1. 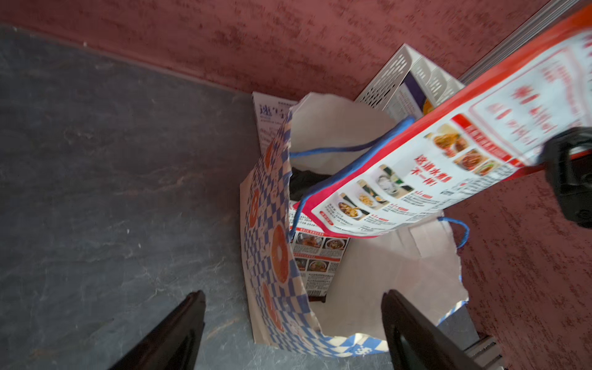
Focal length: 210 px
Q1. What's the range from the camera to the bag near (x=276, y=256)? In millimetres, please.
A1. approx. 186 millimeters

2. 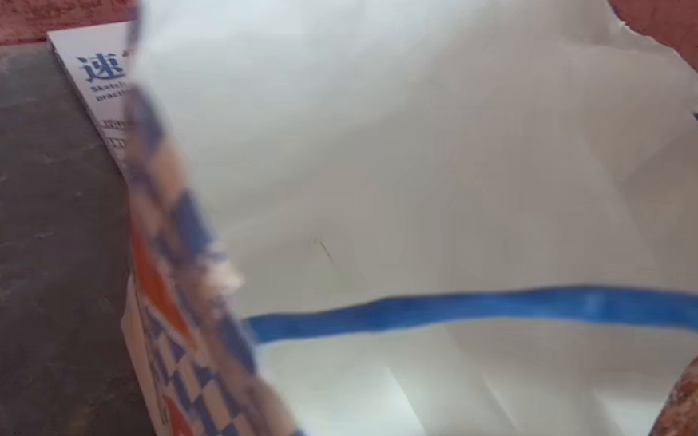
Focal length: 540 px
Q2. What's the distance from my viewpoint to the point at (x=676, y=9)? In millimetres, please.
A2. approx. 700 millimeters

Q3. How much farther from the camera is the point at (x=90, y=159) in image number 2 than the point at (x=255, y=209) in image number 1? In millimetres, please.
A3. 213 millimeters

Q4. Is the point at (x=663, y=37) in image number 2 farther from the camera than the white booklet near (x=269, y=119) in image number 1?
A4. yes

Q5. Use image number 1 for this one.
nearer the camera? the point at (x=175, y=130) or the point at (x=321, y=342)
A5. the point at (x=321, y=342)

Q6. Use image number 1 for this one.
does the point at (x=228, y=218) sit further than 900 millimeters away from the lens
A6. no

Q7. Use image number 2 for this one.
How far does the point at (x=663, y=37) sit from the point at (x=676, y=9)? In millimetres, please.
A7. approx. 37 millimeters

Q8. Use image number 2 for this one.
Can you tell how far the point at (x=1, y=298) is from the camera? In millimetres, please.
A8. approx. 382 millimeters

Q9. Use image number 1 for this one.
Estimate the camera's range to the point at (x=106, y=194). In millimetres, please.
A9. approx. 343 millimeters

